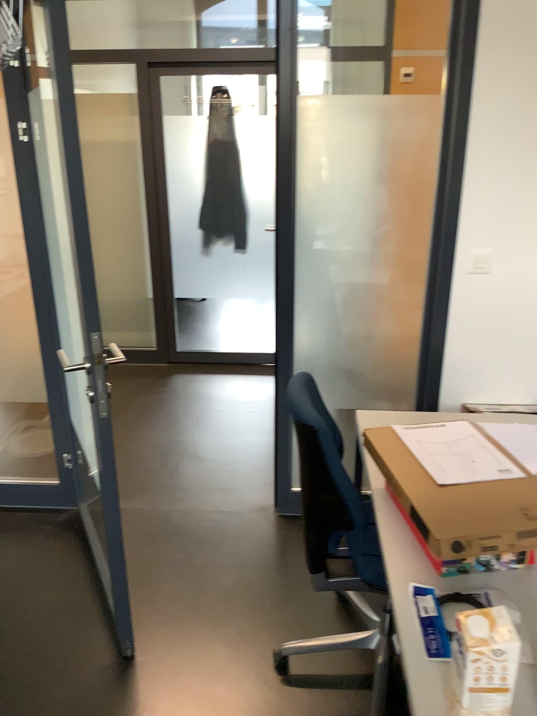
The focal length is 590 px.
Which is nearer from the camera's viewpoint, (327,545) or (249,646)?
(327,545)

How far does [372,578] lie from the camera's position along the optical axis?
1650 mm

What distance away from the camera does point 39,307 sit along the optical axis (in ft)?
8.02

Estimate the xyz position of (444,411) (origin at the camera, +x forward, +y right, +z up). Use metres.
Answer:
(2.36, 0.70, -0.24)

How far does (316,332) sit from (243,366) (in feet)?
6.13

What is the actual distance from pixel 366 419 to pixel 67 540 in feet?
4.85

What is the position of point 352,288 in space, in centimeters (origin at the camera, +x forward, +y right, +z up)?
(239, 34, 25)

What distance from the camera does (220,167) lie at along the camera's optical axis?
4070 millimetres

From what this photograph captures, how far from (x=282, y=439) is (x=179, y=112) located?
8.17 ft

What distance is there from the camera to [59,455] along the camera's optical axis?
2668mm

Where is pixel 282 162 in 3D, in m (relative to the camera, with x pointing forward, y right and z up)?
(2.16, 0.06, 0.68)

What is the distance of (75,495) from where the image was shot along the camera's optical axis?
104 inches

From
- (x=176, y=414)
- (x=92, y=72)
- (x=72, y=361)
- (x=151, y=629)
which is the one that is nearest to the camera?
(x=72, y=361)

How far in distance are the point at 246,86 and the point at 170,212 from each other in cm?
97

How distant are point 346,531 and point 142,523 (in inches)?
50.6

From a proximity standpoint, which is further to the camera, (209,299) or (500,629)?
(209,299)

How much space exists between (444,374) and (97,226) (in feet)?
9.52

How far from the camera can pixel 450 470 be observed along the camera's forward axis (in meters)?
1.37

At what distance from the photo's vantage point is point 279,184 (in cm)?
219

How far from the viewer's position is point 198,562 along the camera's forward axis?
2.37 m

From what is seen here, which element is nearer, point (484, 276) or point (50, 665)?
point (50, 665)

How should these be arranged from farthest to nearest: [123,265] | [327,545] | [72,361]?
[123,265] > [327,545] > [72,361]

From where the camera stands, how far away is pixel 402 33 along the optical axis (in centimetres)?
373
